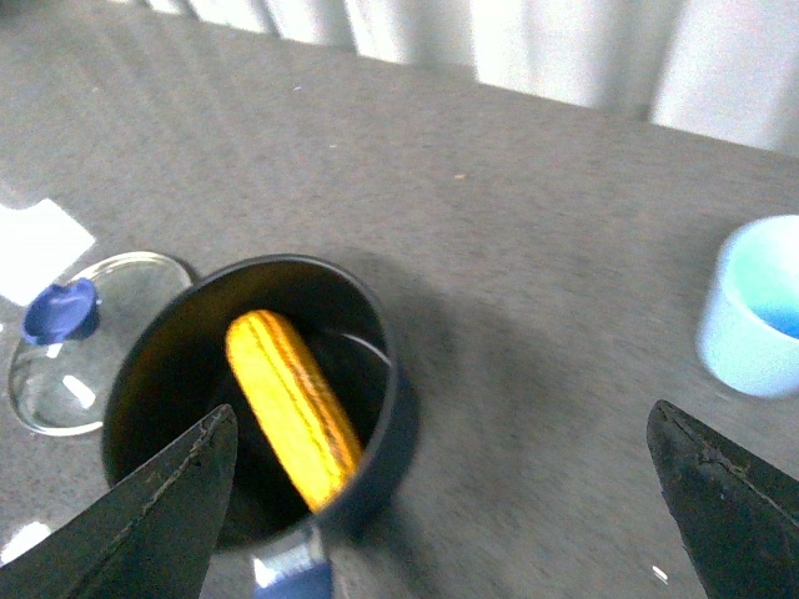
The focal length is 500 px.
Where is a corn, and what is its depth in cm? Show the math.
Position in the image: (301, 417)
Endpoints: (259, 425), (328, 385)
Span in pixels = √((328 - 259)² + (425 - 385)²) = 80 px
Physical span ≈ 4.7 cm
Depth = focal length · physical span / span in pixels = 500 · 4.7 / 80 = 29.4 cm
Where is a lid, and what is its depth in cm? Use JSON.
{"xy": [84, 323], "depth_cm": 36.7}
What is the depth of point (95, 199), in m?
0.53
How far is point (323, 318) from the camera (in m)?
0.35
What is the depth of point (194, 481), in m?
0.08
